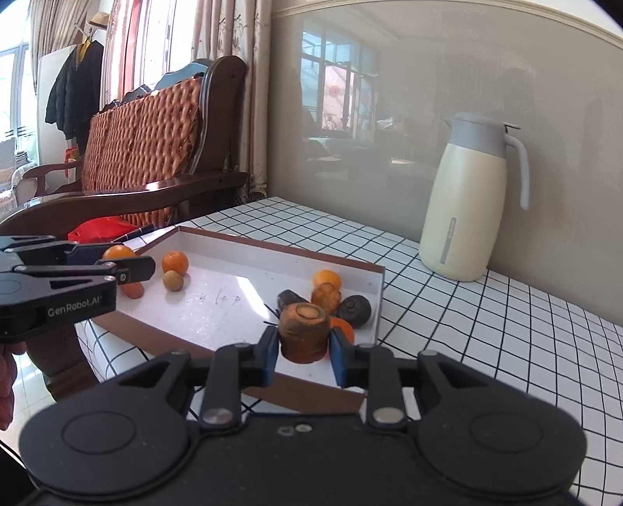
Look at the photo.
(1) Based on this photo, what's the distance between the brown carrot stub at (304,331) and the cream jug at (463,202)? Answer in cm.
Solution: ~37.6 cm
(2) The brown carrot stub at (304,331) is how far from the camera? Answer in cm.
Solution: The brown carrot stub at (304,331) sits about 13.2 cm away.
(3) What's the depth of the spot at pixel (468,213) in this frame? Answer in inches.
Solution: Estimated at 15.4 in.
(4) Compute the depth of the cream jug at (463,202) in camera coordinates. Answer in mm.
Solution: It's about 390 mm away.
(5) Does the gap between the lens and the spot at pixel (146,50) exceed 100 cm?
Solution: Yes
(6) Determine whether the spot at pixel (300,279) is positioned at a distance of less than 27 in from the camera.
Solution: Yes
